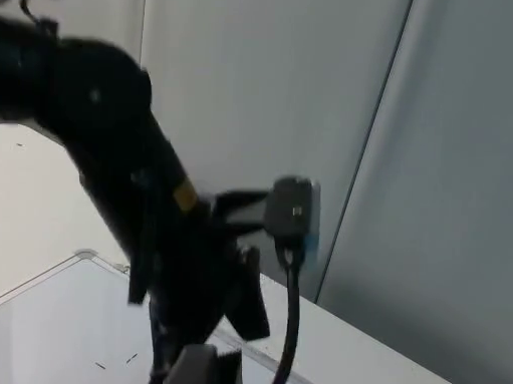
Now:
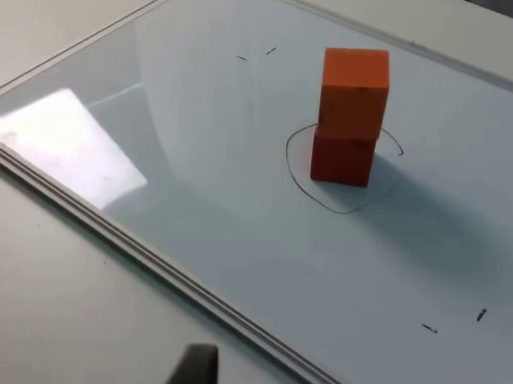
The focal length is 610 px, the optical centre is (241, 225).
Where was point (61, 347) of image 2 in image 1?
out of view
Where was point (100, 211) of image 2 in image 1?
out of view
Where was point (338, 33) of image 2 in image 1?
hidden
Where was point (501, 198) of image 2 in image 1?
out of view
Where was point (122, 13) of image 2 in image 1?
out of view
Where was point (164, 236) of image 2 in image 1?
out of view
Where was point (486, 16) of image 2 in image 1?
[330, 327]
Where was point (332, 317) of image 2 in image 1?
out of view
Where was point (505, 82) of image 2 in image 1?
out of view
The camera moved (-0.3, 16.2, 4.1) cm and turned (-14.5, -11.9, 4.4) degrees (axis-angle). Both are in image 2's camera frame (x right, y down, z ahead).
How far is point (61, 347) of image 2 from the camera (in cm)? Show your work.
Same point in image 1: out of view, so can't triangulate
Estimated depth ≈ 42.7 cm
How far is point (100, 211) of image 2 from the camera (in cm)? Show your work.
Same point in image 1: out of view, so can't triangulate
Estimated depth ≈ 50.8 cm
